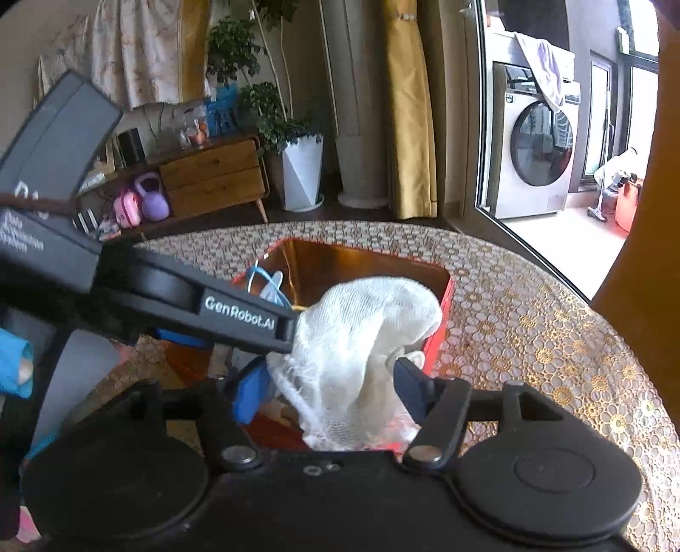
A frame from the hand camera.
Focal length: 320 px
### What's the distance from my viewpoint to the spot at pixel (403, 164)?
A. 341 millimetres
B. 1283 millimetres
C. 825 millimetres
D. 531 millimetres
B

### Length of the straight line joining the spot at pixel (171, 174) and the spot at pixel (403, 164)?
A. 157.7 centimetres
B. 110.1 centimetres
B

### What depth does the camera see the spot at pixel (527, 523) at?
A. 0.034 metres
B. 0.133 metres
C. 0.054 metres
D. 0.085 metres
A

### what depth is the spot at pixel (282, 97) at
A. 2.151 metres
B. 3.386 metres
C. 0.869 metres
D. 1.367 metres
D

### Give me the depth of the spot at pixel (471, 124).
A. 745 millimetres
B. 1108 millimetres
B

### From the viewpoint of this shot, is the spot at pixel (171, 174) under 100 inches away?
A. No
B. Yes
B

